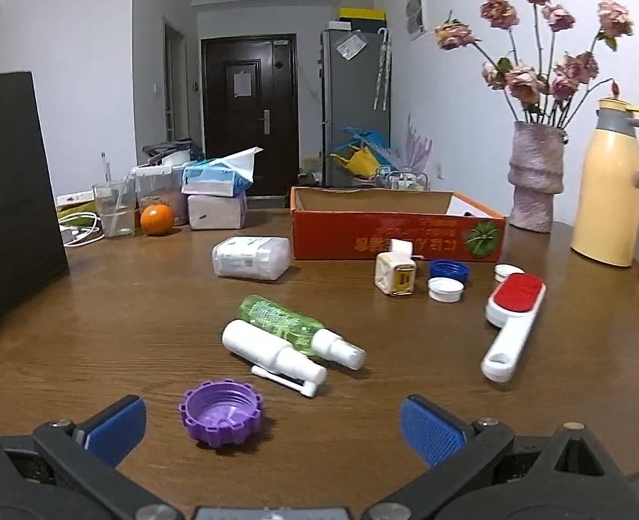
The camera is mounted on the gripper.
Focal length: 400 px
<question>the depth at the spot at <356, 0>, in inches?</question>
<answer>around 134.1in</answer>
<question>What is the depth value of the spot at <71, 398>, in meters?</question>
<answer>around 0.260m</answer>
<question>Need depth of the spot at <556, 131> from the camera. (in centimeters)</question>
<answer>around 72.7cm</answer>
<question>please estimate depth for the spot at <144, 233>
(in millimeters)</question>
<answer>around 719mm</answer>
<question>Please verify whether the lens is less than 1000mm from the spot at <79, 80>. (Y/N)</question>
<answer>N</answer>
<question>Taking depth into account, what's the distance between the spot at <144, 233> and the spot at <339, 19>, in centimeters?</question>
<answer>around 318.0cm</answer>
